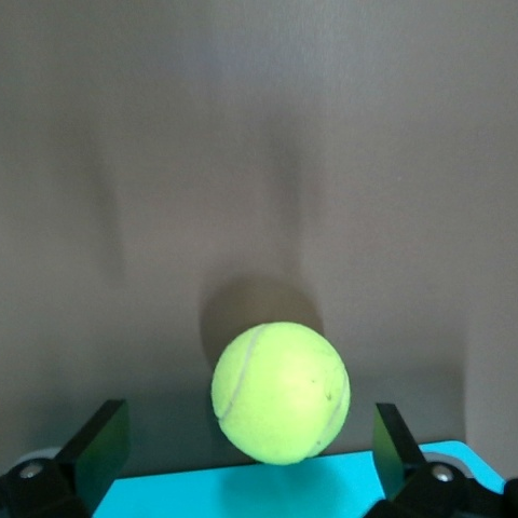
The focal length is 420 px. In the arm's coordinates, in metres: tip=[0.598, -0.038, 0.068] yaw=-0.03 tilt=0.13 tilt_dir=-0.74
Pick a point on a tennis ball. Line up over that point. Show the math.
Tennis ball: pixel (281, 393)
Spot straight below the gripper: (252, 388)
Offset right in the picture ≈ 0.012 m
Offset up in the picture ≈ -0.001 m
Picture right, in the arm's axes = (cos(yaw), sin(yaw)) = (cos(-0.03), sin(-0.03)) = (1.000, -0.030)
Picture up, in the arm's axes = (-sin(yaw), cos(yaw)) = (0.030, 1.000)
Move = offset right · picture right + offset up · picture up = 0.012 · (1.000, -0.030) + (-0.001) · (0.030, 1.000) = (0.012, -0.001) m
Target = tip + move = (0.598, -0.038) + (0.012, -0.001) = (0.610, -0.039) m
Distance to move = √(0.012² + (-0.001)²) = 0.012 m
Lined up already (within 0.02 m)? 0.012 < 0.02, so yes
